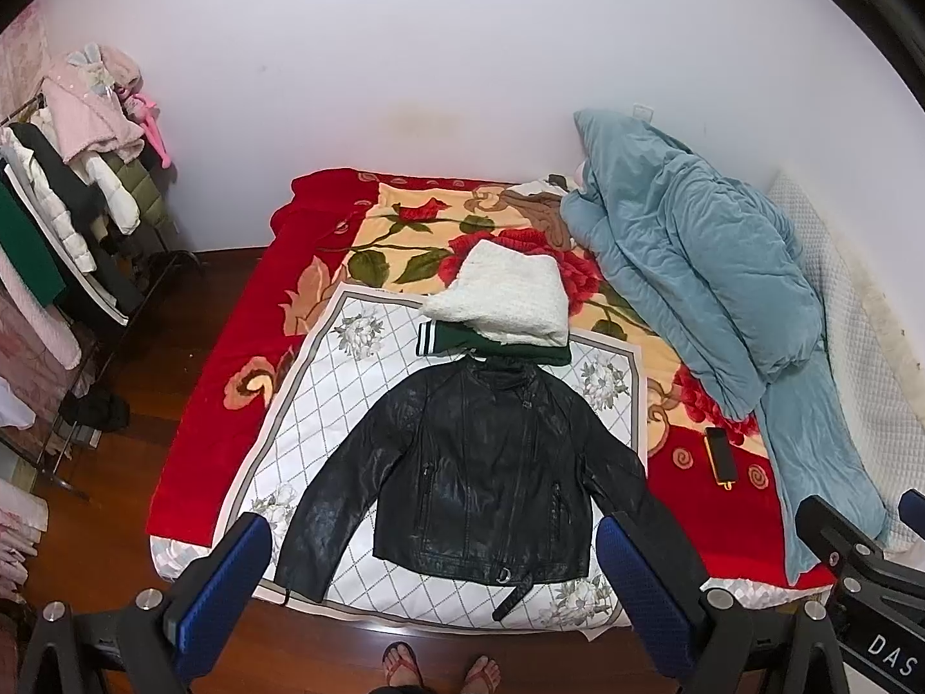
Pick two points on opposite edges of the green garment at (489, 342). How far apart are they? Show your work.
Real span ≈ 35.9 cm
Endpoints: (418, 337), (570, 348)
Span in the image = sqrt((570 - 418)^2 + (348 - 337)^2) = 152 px
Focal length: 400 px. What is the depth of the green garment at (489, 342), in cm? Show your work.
Depth = focal length * real span / span in the image = 400 * 35.9 / 152 = 94.5 cm
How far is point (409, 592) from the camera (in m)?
0.662
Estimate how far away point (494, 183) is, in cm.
136.6
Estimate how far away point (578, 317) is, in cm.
100.5
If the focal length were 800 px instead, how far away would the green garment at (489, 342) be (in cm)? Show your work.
Depth = focal length * real span / span in the image = 800 * 35.9 / 152 = 188.9 cm
